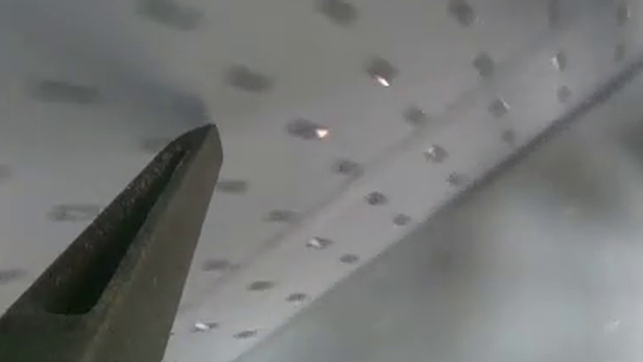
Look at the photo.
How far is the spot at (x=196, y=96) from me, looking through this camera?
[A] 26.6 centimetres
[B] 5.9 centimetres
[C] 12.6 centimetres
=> [C] 12.6 centimetres
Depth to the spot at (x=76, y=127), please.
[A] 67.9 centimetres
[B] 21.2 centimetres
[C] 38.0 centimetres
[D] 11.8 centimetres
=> [D] 11.8 centimetres
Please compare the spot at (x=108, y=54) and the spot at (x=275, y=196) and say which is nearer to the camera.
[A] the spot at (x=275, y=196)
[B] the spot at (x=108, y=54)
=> [B] the spot at (x=108, y=54)
